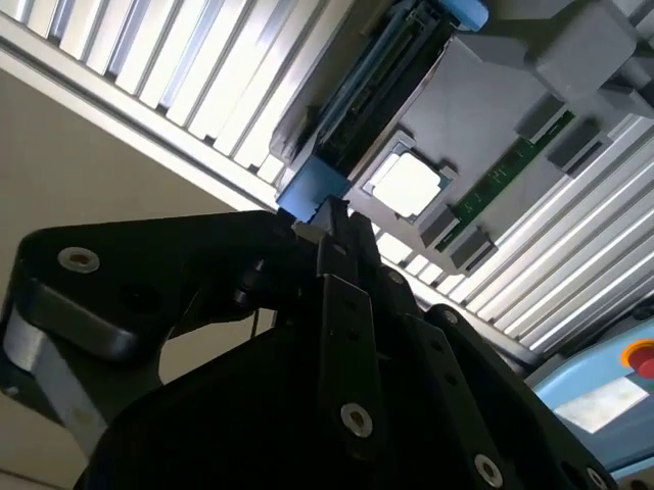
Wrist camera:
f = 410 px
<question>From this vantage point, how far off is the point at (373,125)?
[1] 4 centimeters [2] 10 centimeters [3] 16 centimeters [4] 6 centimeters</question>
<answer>3</answer>
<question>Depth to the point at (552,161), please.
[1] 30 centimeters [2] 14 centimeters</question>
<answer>1</answer>
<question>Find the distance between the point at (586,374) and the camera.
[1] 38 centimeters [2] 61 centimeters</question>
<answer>1</answer>
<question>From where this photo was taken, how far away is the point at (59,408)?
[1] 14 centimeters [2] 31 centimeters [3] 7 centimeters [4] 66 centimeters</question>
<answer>3</answer>
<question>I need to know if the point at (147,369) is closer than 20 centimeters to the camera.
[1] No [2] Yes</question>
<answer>2</answer>
